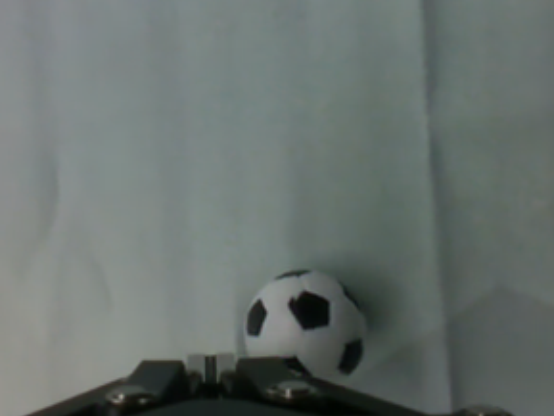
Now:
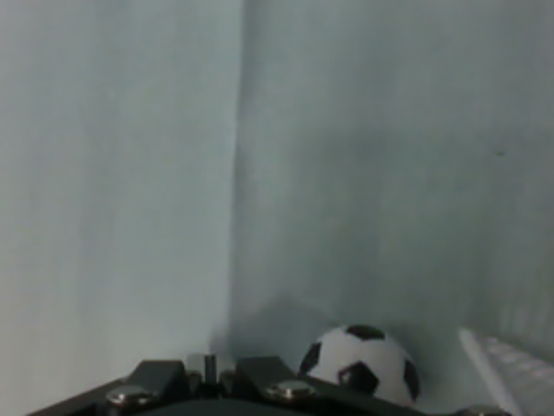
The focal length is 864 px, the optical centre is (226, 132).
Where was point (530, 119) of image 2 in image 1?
out of view
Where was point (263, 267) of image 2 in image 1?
[468, 254]
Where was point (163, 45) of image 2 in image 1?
[347, 48]
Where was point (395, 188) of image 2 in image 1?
out of view
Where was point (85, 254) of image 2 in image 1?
[291, 258]
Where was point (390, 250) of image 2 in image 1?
out of view
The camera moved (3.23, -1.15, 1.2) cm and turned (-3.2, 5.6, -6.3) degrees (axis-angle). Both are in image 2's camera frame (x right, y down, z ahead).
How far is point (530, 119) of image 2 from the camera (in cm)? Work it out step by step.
Match in image 1: out of view, so can't triangulate
Estimated depth ≈ 24.7 cm
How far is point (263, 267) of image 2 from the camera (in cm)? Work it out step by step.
Match in image 1: (468, 254)
Lens distortion: small
With the camera's turn undone = (468, 254) rotated by (3.2, -5.6, 6.3) degrees = (366, 224)
Disparity in x = 366 - 263 = 103 px
Pixels from centre = 366 - 226 = 140 px
Depth = (focal length * move right - pixels from centre * move ahead) / disparity = (864 * 3.23 - 140 * 1.2) / 103 = (2790.72 - 168) / 103 = 2622.72 / 103 = 25.5 cm
